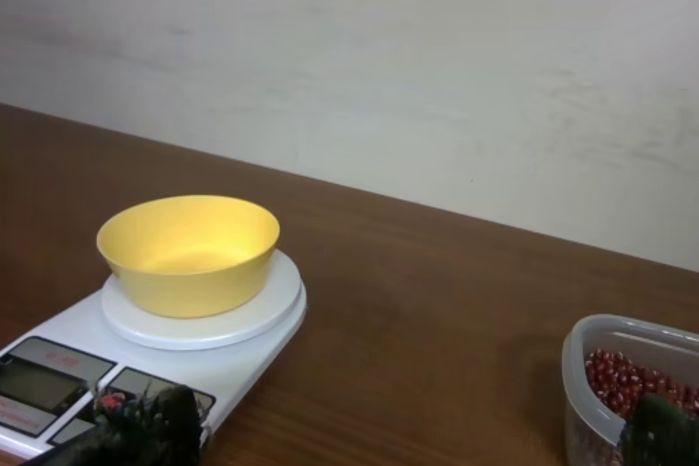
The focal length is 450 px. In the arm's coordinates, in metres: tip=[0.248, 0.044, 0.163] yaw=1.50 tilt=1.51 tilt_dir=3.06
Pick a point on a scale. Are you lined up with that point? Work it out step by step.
Scale: at (119, 347)
Going straight down, the gripper lands: below the picture
Gap right in the picture ≈ -0.183 m
Gap up in the picture ≈ 0.163 m
Picture right, in the arm's axes = (cos(yaw), sin(yaw)) = (cos(1.50), sin(1.50)) = (0.071, 0.997)
Picture up, in the arm's axes = (-sin(yaw), cos(yaw)) = (-0.997, 0.071)
Move = gap right × picture right + gap up × picture up = -0.183 × (0.071, 0.997) + 0.163 × (-0.997, 0.071) = (-0.176, -0.171) m
Target = tip + move = (0.248, 0.044) + (-0.176, -0.171) = (0.072, -0.127) m
Length of the move = √((-0.176)² + (-0.171)²) = 0.245 m
Lined up (within 0.02 m)? 0.245 ≥ 0.02, so no
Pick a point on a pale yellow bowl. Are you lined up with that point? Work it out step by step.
Pale yellow bowl: at (187, 246)
Going straight down, the gripper lands: below the picture
Gap right in the picture ≈ -0.178 m
Gap up in the picture ≈ 0.258 m
Picture right, in the arm's axes = (cos(yaw), sin(yaw)) = (cos(1.50), sin(1.50)) = (0.071, 0.997)
Picture up, in the arm's axes = (-sin(yaw), cos(yaw)) = (-0.997, 0.071)
Move = gap right × picture right + gap up × picture up = -0.178 × (0.071, 0.997) + 0.258 × (-0.997, 0.071) = (-0.270, -0.159) m
Target = tip + move = (0.248, 0.044) + (-0.270, -0.159) = (-0.022, -0.115) m
Length of the move = √((-0.270)² + (-0.159)²) = 0.313 m
Lined up (within 0.02 m)? 0.313 ≥ 0.02, so no
